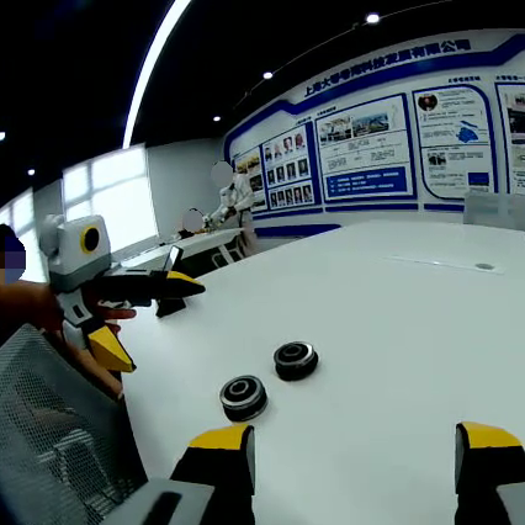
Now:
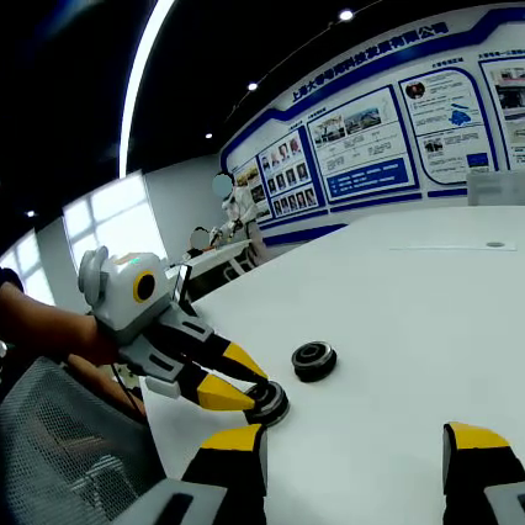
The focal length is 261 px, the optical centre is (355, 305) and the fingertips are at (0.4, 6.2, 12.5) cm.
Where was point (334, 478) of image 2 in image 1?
[311, 478]
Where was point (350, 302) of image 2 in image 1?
[336, 306]
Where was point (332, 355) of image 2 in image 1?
[313, 357]
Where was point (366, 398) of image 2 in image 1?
[345, 402]
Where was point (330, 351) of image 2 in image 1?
[312, 353]
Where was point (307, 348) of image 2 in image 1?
[290, 347]
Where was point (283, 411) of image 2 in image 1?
[261, 406]
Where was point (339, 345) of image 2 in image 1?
[321, 347]
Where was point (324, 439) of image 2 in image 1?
[302, 438]
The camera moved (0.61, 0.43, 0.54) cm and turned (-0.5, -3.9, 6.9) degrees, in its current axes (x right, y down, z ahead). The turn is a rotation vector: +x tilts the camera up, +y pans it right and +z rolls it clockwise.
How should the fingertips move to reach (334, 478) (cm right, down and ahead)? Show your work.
Match in image 1: (311, 478)
Lens distortion: too large to triangulate
Estimated depth ~ 14.1 cm
Right of the camera ~ -1.3 cm
Down from the camera ~ 11.2 cm
From the fingertips = (right, down, depth) - fingertips = (-1.3, 11.2, 14.1) - (0.4, 6.2, 12.5) = (-1.7, 5.0, 1.6) cm
Is that point where the fingertips would close? no
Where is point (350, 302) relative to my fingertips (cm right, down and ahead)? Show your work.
Match in image 1: (336, 306)
Lens distortion: small
Without the rotation = (336, 306) rotated by (0.5, 3.9, -6.9) degrees = (354, 305)
Shift in x = 354 - 350 = 4 px, too small to triangulate
Estimated depth ~ 38.3 cm
Right of the camera = (x - centre x) * depth / focal length = (350 - 355) * 38.3 / 261 = -0.7 cm
Down from the camera = (y - centre y) * depth / focal length = (302 - 305) * 38.3 / 261 = -0.4 cm
From the fingertips = (right, down, depth) - fingertips = (-0.7, -0.4, 38.3) - (0.4, 6.2, 12.5) = (-1.1, -6.6, 25.8) cm
Is that point where the fingertips would close? no
